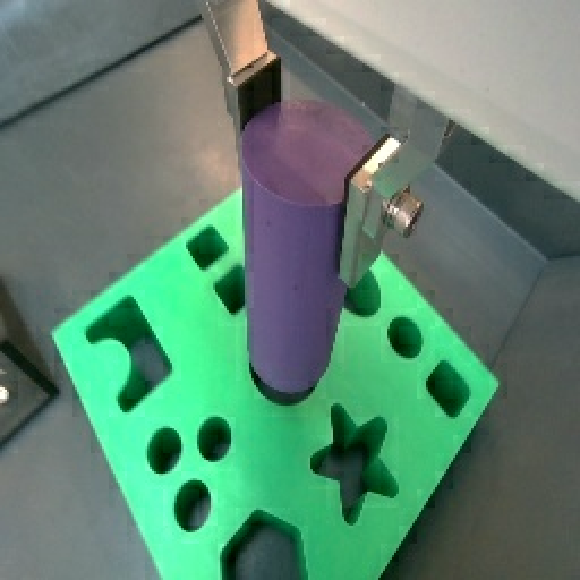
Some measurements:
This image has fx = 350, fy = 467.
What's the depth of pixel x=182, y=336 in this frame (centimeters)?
25.1
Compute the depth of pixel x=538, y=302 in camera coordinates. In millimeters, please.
323
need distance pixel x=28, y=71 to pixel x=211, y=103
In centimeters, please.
20.7
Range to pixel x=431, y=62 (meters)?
0.071
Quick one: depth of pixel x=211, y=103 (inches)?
17.1
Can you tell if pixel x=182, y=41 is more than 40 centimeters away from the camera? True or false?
true
